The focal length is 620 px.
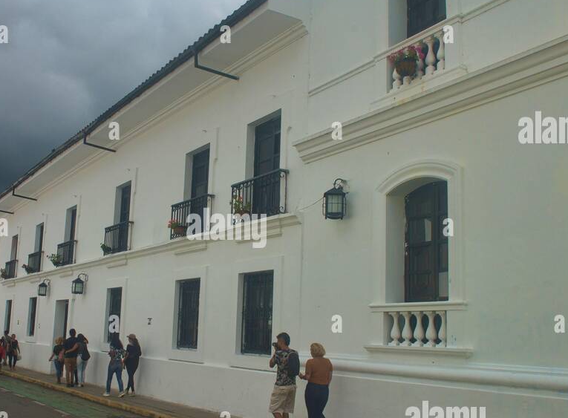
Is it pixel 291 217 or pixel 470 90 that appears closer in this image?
pixel 470 90

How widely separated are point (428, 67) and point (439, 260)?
113 inches

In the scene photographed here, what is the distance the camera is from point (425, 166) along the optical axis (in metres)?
9.39

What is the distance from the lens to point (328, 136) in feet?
36.7

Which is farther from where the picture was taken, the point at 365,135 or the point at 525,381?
the point at 365,135

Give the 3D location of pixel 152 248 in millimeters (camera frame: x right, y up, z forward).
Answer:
(-3465, -1031, 16142)

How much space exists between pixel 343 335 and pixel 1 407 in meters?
7.64

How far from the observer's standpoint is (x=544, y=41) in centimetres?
830

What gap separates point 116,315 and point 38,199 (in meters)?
10.6

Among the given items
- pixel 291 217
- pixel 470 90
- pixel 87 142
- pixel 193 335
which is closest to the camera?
pixel 470 90

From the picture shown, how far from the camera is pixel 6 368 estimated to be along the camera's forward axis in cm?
2324

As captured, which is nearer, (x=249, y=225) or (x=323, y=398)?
(x=323, y=398)

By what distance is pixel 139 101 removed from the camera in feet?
54.0

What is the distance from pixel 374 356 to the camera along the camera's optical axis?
31.3 feet

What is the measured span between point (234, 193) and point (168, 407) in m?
4.97

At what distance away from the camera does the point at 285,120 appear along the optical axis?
1263cm

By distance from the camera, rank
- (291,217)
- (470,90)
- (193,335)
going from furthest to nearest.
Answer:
(193,335) > (291,217) > (470,90)

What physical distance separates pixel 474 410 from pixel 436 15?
241 inches

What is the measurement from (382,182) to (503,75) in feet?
7.69

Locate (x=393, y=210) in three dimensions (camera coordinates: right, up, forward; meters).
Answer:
(1.69, -0.04, 9.97)

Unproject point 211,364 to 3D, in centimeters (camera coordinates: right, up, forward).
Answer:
(-157, -340, 1327)

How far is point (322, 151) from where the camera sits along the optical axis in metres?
11.4

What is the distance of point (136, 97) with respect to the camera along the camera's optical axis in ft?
53.5
